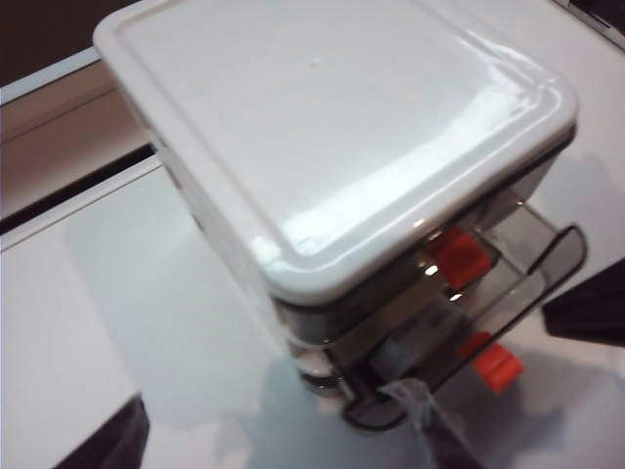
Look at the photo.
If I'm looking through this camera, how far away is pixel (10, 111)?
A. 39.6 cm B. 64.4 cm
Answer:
A
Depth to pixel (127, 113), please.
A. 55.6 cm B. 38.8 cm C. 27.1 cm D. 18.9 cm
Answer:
B
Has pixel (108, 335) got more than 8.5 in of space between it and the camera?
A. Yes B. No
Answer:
A
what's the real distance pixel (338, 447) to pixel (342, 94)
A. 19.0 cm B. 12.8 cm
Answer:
A
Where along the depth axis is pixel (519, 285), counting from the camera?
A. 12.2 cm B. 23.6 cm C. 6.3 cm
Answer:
B
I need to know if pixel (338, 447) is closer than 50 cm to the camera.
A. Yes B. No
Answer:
A
